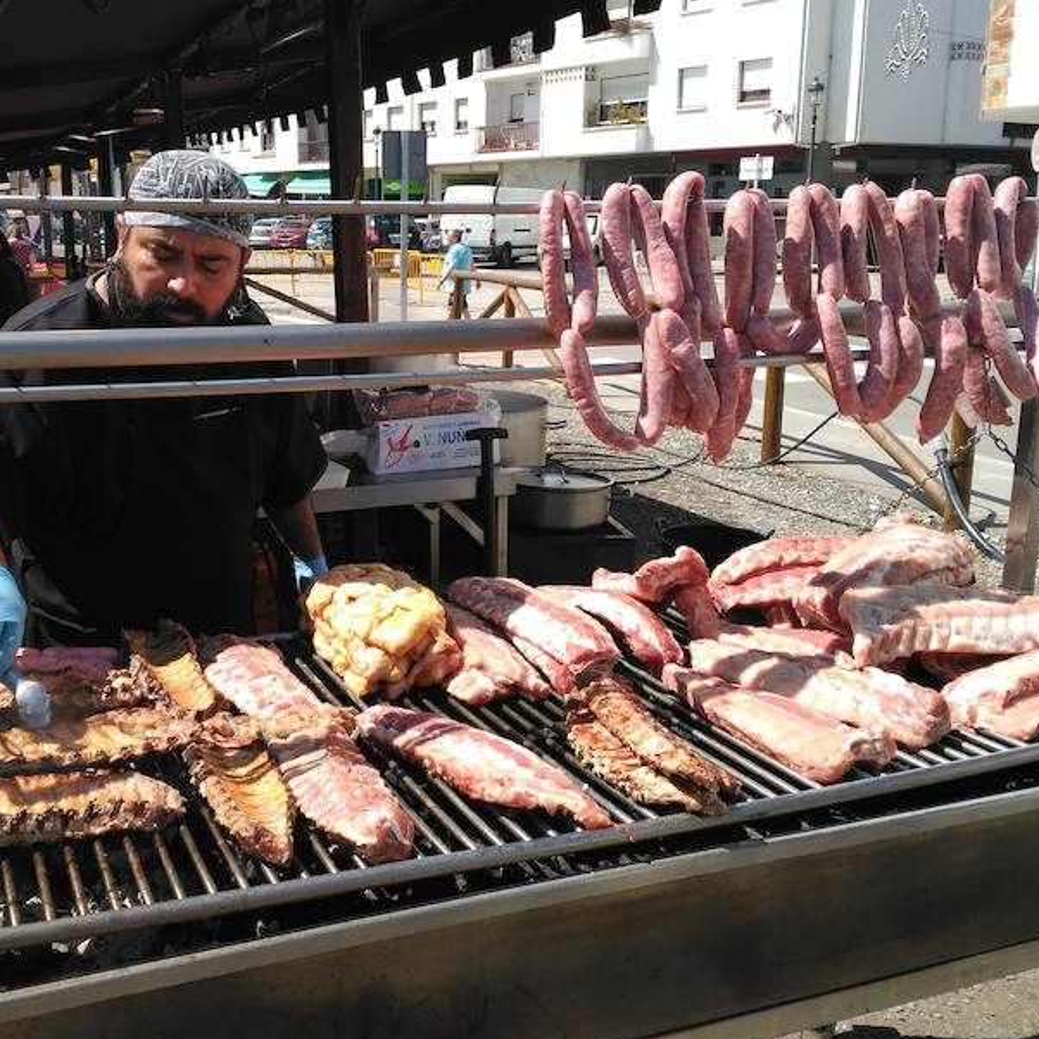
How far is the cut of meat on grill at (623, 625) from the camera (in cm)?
265.0
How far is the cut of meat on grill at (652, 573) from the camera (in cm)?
288.7
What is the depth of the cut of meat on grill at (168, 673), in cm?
233.6
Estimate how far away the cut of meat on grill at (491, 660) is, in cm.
242.2
